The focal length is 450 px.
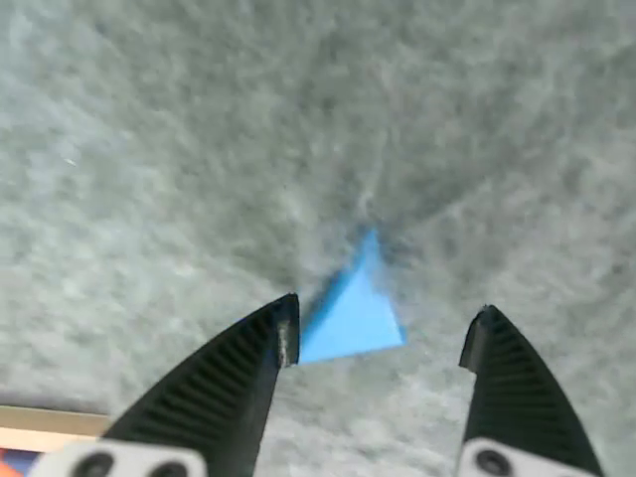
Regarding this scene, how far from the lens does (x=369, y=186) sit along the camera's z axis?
11.3 centimetres

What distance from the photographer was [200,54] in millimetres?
102

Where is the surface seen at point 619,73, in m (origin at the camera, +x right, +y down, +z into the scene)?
(0.064, -0.037, 0.099)

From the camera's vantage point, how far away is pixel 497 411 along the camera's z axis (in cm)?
8.6

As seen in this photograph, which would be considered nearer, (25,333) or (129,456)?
(129,456)

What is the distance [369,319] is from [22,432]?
0.393 ft

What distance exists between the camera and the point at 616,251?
0.385ft

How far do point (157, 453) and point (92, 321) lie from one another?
7.8 cm

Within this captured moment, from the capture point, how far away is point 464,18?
0.095 m

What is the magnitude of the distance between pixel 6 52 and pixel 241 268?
7.6 cm

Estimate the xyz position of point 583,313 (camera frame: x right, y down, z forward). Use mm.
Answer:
(71, 21, 125)

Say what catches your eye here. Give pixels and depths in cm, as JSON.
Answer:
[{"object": "light blue triangle", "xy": [349, 315], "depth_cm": 12.3}]

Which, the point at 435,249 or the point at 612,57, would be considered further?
the point at 435,249

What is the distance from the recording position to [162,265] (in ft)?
0.415

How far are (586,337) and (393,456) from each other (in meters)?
0.074

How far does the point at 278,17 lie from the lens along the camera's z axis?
0.321 ft

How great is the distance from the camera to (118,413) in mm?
152
